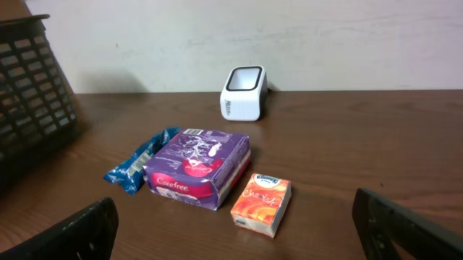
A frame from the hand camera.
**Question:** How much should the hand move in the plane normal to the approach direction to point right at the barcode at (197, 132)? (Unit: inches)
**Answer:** 2.2 in left, then 3.8 in down.

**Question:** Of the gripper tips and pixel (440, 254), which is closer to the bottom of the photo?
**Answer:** Pixel (440, 254).

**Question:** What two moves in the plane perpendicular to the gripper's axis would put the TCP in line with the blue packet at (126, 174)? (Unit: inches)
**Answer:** 6.4 in left, then 5.8 in down.

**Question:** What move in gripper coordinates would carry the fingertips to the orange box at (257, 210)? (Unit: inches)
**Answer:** 1.3 in right, then 5.0 in down, then 5.3 in forward.

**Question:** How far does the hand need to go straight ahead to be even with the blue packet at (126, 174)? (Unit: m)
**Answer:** 0.231 m.

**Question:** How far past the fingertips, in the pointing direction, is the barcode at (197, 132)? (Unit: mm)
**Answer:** 280 mm.

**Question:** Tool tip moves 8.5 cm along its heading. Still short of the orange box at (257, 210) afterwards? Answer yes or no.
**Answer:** Yes.

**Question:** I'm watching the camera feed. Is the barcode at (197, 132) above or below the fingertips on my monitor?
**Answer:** Above.

